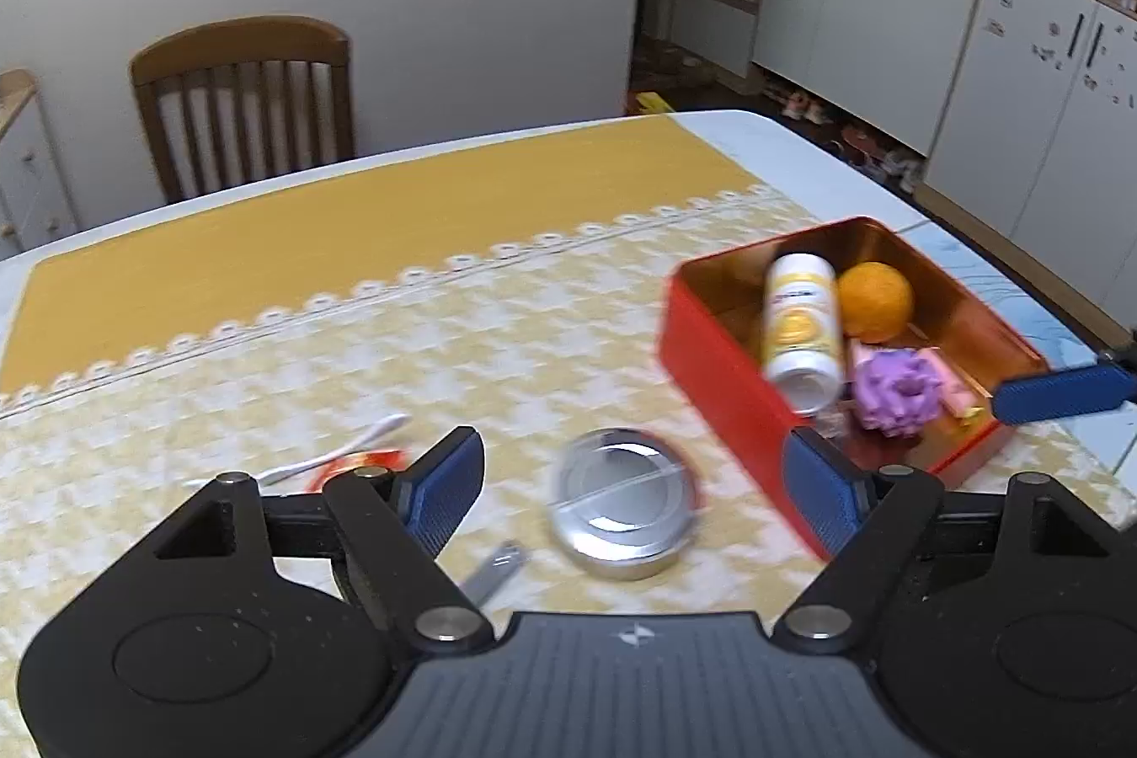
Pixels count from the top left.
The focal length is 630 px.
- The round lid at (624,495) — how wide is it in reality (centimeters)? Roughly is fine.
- ~7 cm
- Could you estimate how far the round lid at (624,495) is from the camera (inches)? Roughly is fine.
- ~11 in
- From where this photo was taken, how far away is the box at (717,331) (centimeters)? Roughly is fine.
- ~32 cm
